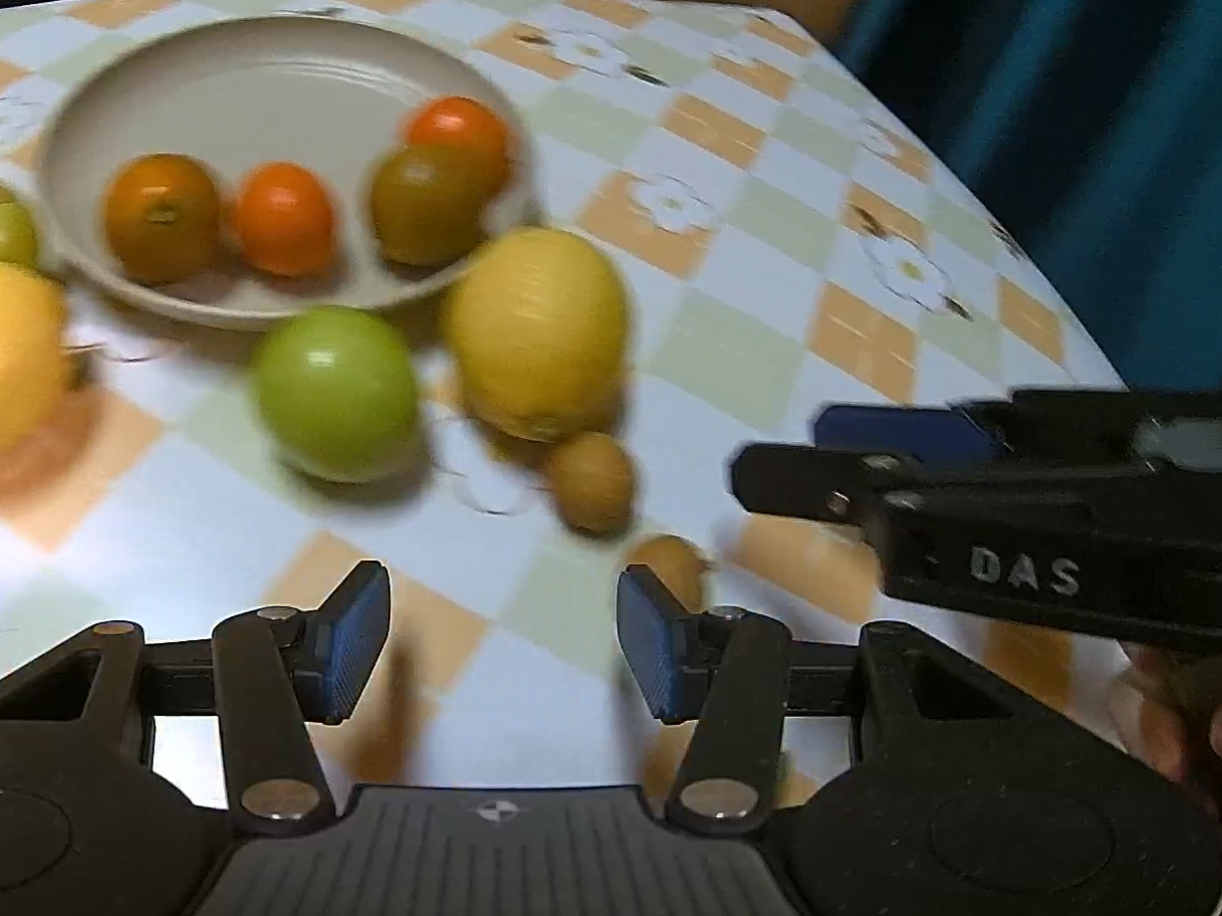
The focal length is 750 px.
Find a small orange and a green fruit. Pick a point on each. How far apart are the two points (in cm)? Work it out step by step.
Small orange: at (286, 213), depth ≈ 22.8 cm
Green fruit: at (336, 379), depth ≈ 18.8 cm
Difference across the image ≈ 6.1 cm
Depth difference = 22.8 - 18.8 = 4.0 cm
Total distance = √(difference across the image² + depth difference²) = √(6.1² + 4.0²) = 7.3 cm
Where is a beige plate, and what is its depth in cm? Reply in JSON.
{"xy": [314, 92], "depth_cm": 31.4}
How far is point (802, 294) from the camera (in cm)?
31.5
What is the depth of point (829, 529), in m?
0.242
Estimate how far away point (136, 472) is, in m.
0.200
